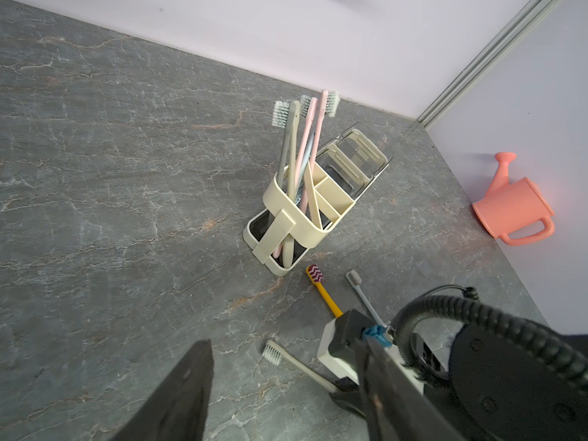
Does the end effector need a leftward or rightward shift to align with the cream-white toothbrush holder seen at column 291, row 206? right
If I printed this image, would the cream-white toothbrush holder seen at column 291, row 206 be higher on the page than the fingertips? yes
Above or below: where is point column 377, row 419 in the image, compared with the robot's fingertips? below
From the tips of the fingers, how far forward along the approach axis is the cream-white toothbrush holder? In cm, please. 16.6
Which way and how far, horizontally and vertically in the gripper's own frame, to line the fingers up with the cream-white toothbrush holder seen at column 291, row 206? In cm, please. 1.1 to the right; 2.4 down
